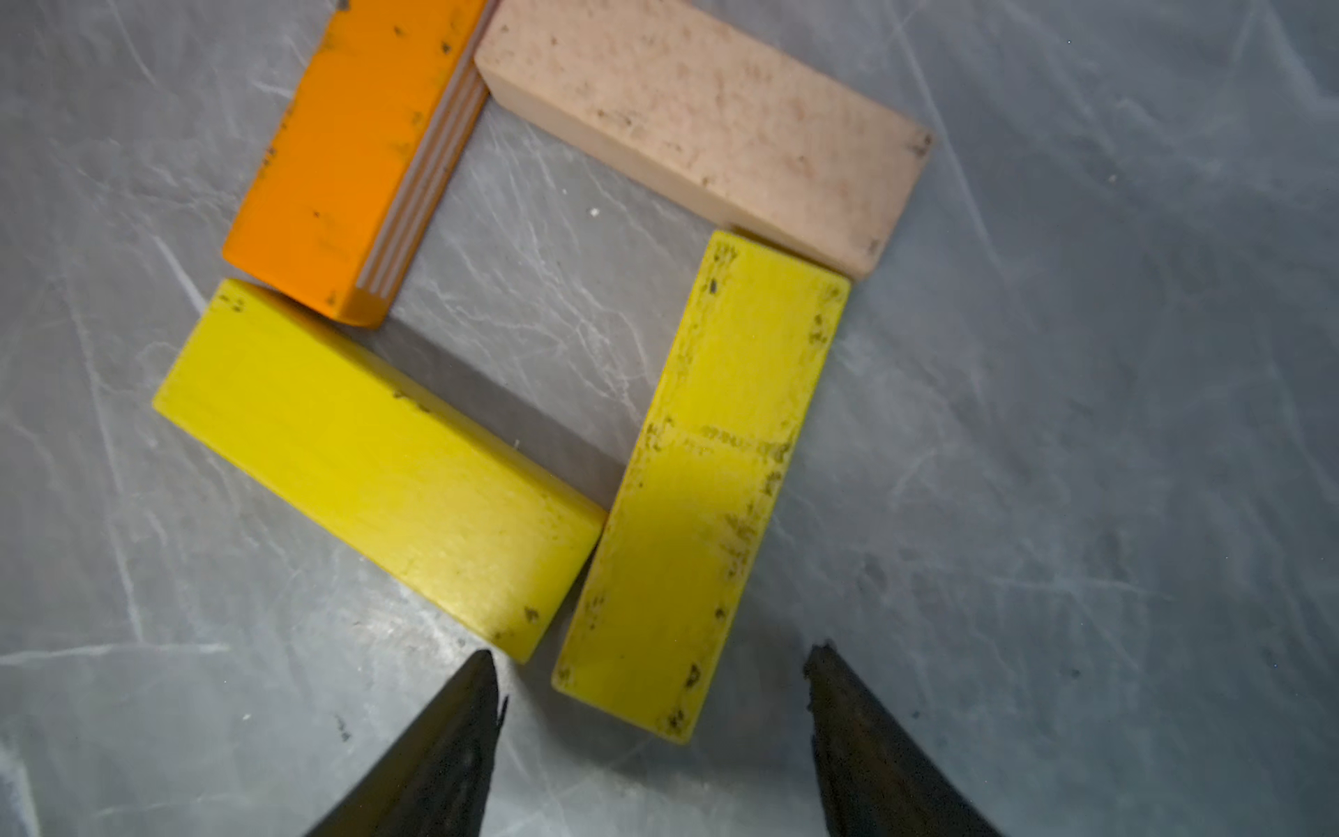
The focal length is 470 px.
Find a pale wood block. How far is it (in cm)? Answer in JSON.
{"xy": [727, 126], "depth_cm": 9.2}
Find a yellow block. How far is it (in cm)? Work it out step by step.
Location: (425, 492)
Opposite edges: (192, 334), (567, 590)
Size in pixels = √((567 - 192)² + (590 - 334)²) = 454 px
Real size ≈ 8.8 cm
Depth = focal length · real size / size in pixels = 470 · 8.8 / 454 = 9.1 cm
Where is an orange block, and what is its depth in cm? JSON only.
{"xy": [388, 100], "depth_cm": 9.4}
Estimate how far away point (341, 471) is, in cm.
9.2
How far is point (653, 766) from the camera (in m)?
0.103
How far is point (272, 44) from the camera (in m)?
0.110
